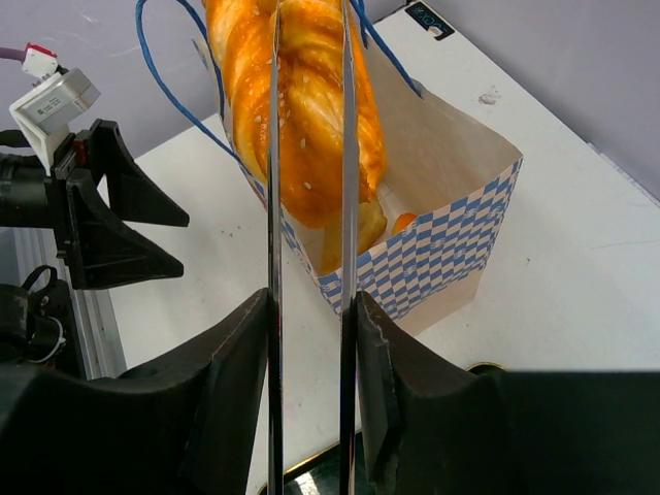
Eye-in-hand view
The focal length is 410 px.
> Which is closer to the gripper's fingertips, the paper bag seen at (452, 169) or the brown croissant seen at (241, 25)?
the brown croissant
